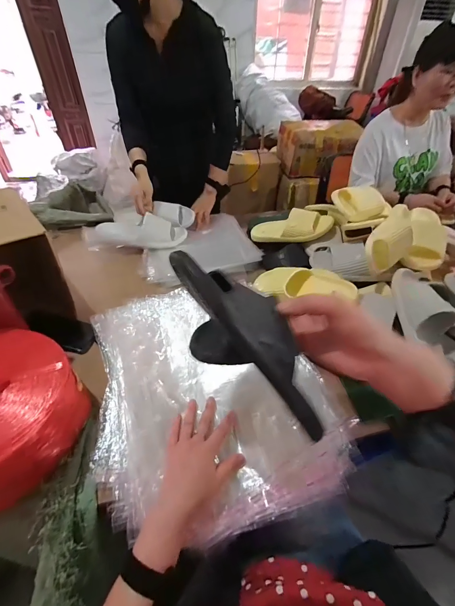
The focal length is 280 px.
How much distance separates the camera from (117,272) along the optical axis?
84.5 centimetres

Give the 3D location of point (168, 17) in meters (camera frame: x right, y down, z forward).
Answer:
(-0.186, -0.897, 0.879)

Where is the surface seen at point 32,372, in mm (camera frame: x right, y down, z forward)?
(-310, 111, 446)

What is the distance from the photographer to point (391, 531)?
89.3cm

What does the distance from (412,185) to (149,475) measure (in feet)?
5.618

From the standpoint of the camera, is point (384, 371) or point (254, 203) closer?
point (384, 371)

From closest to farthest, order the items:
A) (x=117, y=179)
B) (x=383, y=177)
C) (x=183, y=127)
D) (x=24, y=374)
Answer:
(x=24, y=374), (x=183, y=127), (x=383, y=177), (x=117, y=179)

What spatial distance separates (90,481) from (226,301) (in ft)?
1.307

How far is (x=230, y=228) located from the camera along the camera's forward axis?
40.99 inches

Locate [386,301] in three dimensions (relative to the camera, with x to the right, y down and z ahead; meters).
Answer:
(0.349, -0.004, 0.615)

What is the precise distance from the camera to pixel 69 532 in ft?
1.304

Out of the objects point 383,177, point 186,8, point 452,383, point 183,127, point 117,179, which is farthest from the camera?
point 117,179

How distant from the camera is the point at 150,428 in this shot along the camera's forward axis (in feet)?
1.473

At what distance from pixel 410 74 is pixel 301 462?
65.48 inches

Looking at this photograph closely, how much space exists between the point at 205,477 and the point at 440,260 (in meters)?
0.795

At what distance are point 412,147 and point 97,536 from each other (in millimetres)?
1808

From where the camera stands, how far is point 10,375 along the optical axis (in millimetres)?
442

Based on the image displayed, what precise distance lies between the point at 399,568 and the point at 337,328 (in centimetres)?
47.8

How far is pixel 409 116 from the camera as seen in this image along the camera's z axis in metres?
1.309

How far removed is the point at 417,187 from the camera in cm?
144.9

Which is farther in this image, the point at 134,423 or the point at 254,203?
the point at 254,203

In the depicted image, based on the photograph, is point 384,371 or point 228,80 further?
point 228,80

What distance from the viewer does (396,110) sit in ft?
4.456
